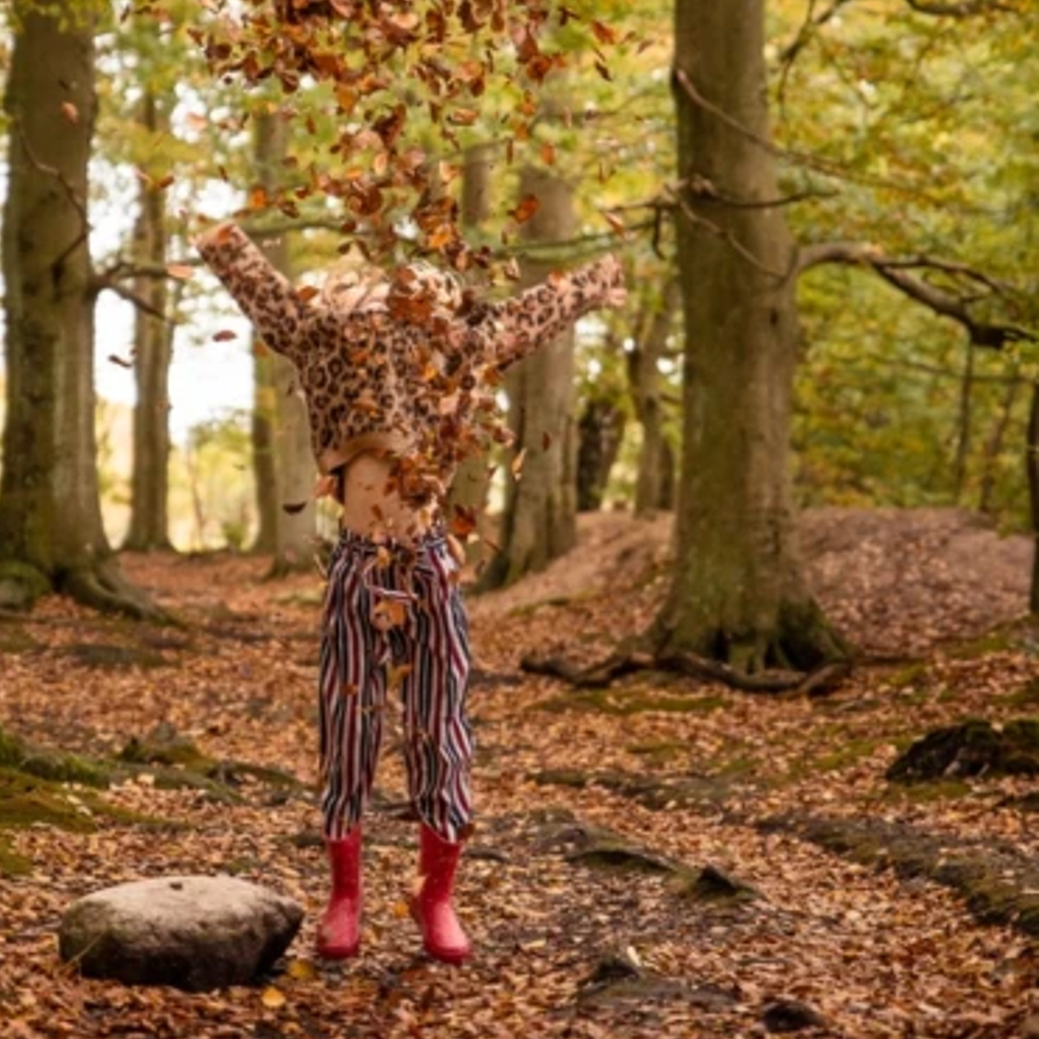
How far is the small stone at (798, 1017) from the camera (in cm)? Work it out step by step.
Endpoints: (760, 1020), (825, 1020)
Actual size ~ 15.7 cm
Size in pixels = 825 - 760 = 65 px
Focal length ~ 1820 px
Depth = focal length * actual size / size in pixels = 1820 * 15.7 / 65 = 439.6 cm
